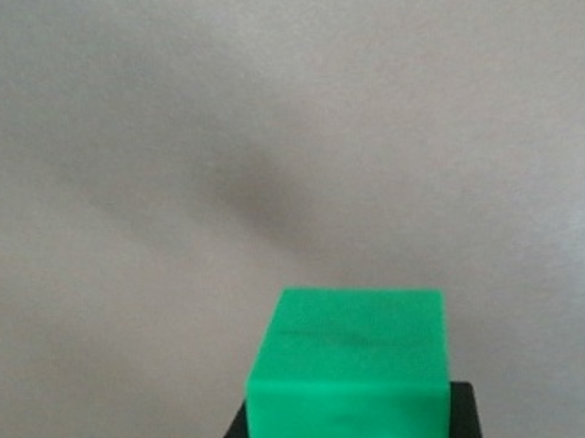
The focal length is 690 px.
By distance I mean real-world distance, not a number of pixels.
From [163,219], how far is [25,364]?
6.9 centimetres

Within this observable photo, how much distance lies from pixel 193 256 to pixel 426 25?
0.108m

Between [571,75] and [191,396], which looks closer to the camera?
[571,75]

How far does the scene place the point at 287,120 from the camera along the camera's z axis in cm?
22.3

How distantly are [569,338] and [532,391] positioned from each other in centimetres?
2.4

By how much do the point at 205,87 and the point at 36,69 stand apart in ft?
0.170

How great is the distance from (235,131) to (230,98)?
1.1 centimetres

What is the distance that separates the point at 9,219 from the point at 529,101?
17.3 centimetres

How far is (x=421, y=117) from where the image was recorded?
219 millimetres

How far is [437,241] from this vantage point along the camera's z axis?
0.229 metres

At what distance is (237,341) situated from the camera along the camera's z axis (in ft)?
0.798

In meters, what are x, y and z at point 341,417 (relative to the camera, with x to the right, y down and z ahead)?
(0.008, 0.033, 0.115)

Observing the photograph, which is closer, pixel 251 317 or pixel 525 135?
pixel 525 135

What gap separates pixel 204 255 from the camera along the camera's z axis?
237 mm

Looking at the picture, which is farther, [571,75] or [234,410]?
[234,410]

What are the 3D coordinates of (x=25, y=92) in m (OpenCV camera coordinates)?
(-0.082, -0.040, 0.227)

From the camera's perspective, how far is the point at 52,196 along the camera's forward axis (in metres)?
0.234

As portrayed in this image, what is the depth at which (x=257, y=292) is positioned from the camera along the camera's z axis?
9.39 inches

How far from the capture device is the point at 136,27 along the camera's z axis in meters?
0.219

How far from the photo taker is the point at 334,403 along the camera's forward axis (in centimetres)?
11.4

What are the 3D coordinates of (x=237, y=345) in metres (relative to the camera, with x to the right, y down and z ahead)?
(-0.018, 0.043, 0.244)
